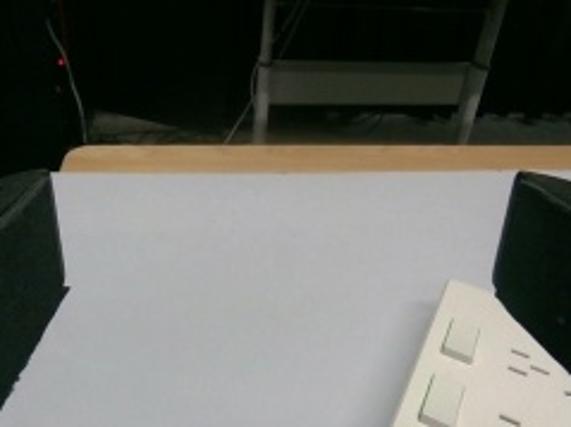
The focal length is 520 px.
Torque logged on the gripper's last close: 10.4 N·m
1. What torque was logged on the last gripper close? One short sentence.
The logged torque was 10.4 N·m.
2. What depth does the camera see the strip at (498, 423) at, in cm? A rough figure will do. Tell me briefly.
Along the camera's viewing axis, the strip at (498, 423) is 22 cm out.
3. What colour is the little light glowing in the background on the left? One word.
Red
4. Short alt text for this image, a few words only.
Gripper view of a double socket faceplate
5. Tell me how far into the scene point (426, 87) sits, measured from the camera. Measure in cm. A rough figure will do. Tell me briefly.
Measured from the camera, point (426, 87) is 198 cm away.
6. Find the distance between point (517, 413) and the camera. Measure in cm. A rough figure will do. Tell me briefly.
Seen from the camera, point (517, 413) lies at a depth of 23 cm.
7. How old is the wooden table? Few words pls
Can't tell from a photo
